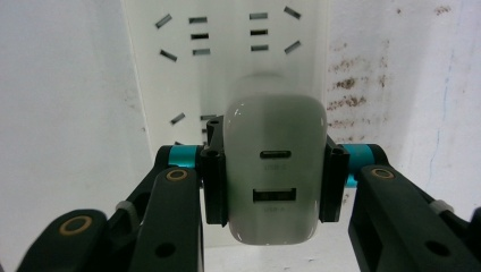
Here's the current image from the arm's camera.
Q1. Compute the depth of the white UGREEN charger in camera coordinates. (in inches) Return JSON.
A1. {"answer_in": 3}

Q2. Please check if the white UGREEN charger's width goes beyond 2 inches. Return JSON.
A2. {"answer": false}

